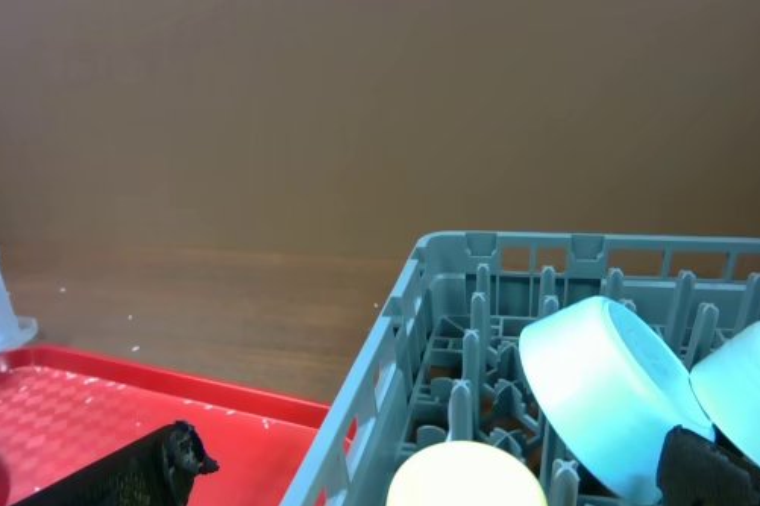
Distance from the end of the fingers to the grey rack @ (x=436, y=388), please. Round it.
28 cm.

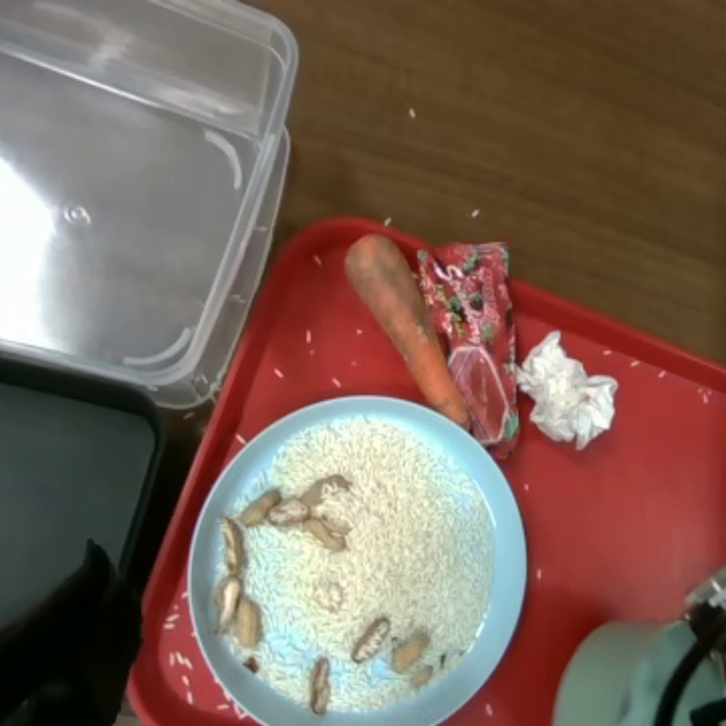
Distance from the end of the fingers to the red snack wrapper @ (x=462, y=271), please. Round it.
32 cm.

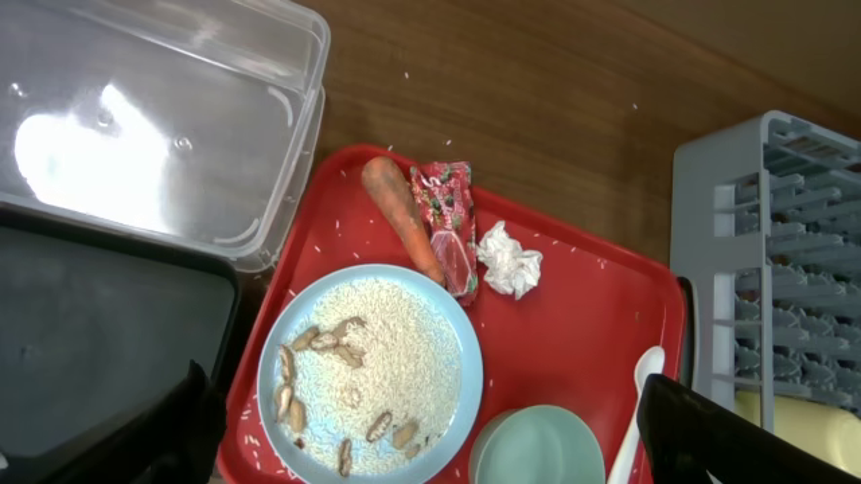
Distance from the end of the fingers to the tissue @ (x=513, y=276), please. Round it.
30 cm.

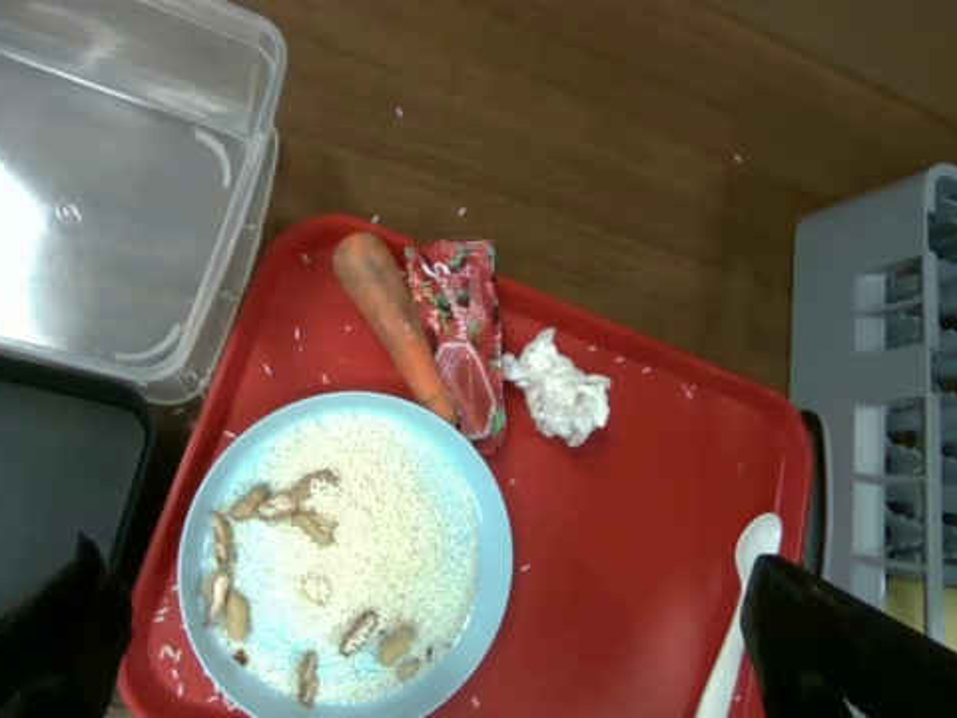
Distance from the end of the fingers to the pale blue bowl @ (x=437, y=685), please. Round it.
31 cm.

